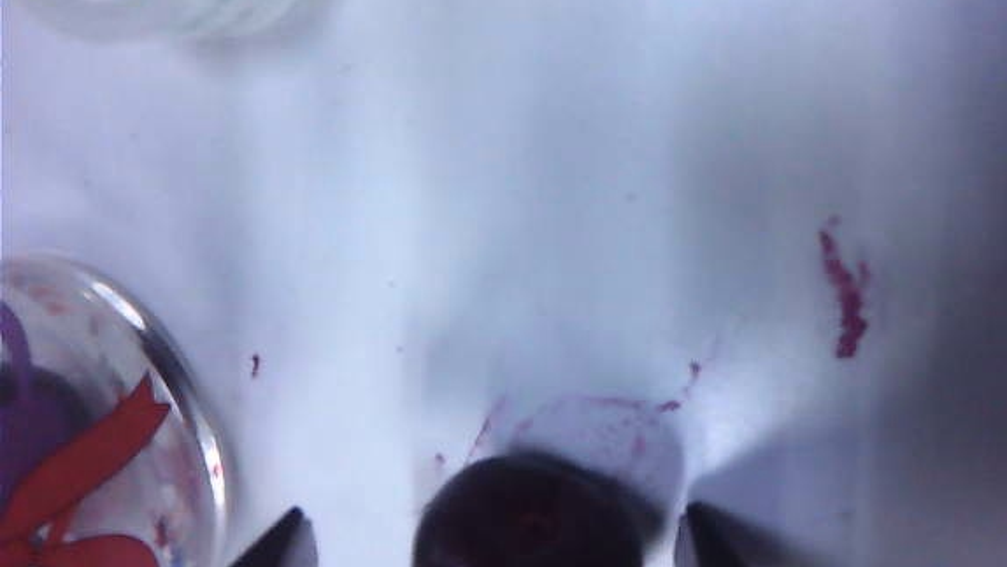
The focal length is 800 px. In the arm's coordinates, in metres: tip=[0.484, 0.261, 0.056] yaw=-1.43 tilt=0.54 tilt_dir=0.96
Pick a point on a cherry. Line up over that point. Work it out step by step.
Cherry: pixel (525, 548)
Where the gripper would land: (496, 511)
Error right in the picture ≈ 0.005 m
Error up in the picture ≈ -0.003 m
Picture right, in the arm's axes = (cos(yaw), sin(yaw)) = (cos(-1.43), sin(-1.43)) = (0.140, -0.990)
Picture up, in the arm's axes = (-sin(yaw), cos(yaw)) = (0.990, 0.140)
Move = error right * picture right + error up * picture up = 0.005 * (0.140, -0.990) + (-0.003) * (0.990, 0.140) = (-0.002, -0.005) m
New position = tip + move = (0.484, 0.261) + (-0.002, -0.005) = (0.482, 0.256) m
Distance to move = sqrt((-0.002)^2 + (-0.005)^2) = 0.005 m
Lined up before moving (within 0.02 m)? 0.005 < 0.02, so yes
